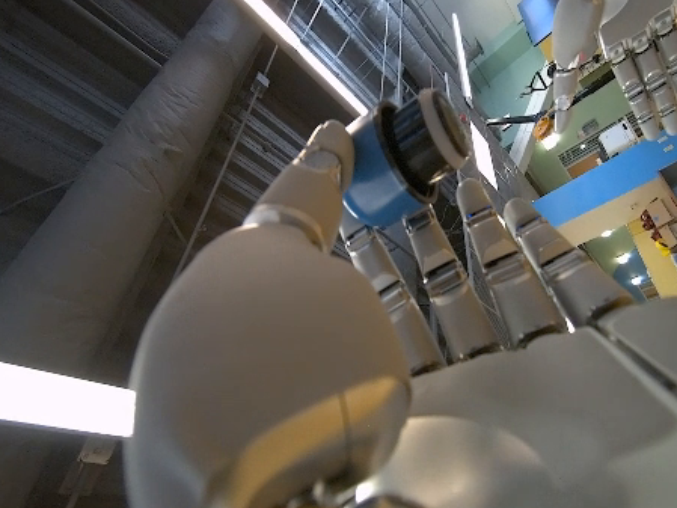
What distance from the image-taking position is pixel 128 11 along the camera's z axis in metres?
3.04

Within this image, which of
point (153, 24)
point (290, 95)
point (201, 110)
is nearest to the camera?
point (201, 110)

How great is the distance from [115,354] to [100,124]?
154.7 cm

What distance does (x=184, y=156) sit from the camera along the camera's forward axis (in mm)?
2177

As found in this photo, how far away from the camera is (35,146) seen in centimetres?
252.3

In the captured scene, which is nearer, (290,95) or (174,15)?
(174,15)

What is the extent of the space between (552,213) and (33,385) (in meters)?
6.53

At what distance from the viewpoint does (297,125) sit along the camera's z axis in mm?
4533

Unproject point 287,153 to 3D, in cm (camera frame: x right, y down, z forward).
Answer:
(-56.9, -110.7, 419.6)

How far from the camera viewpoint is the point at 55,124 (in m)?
2.62

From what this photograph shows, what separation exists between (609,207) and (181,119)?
6.07m

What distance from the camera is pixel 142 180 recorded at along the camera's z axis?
1.91m

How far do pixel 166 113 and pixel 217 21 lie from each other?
106.9 centimetres

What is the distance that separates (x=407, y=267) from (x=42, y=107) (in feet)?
11.44

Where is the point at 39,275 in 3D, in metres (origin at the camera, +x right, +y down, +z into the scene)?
(-1.230, 0.086, 1.638)

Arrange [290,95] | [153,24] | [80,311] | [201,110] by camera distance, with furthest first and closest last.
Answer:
[290,95] > [153,24] > [201,110] > [80,311]

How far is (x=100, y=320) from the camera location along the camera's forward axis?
1.67 metres

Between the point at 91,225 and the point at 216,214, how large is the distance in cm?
157.5

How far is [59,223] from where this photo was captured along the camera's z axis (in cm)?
171.1

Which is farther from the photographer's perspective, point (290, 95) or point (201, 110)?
point (290, 95)

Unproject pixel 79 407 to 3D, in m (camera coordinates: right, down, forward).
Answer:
(-0.810, 0.455, 1.210)

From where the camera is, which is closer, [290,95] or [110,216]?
[110,216]

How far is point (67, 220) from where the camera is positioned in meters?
1.71
